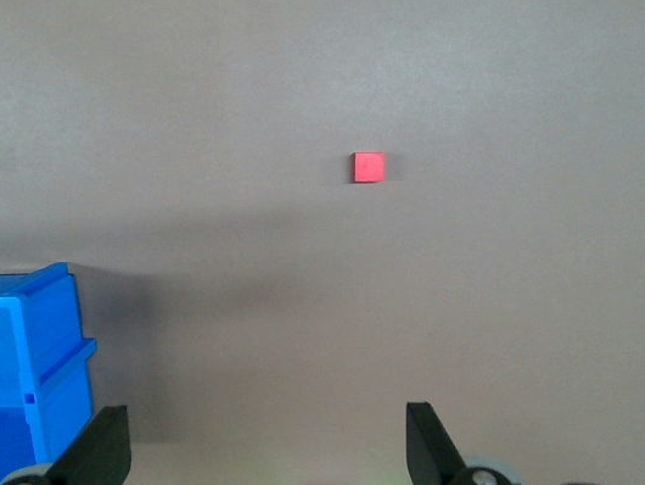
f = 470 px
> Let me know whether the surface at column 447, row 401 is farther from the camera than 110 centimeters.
no
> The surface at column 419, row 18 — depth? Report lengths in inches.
roughly 22.4 inches
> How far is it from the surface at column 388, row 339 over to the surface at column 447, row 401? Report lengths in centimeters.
roughly 12.8 centimeters
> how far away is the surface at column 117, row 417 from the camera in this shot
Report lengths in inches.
roughly 5.5 inches
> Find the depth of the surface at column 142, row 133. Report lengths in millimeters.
roughly 606 millimeters
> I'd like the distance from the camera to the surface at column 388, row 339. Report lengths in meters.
roughly 0.664 meters
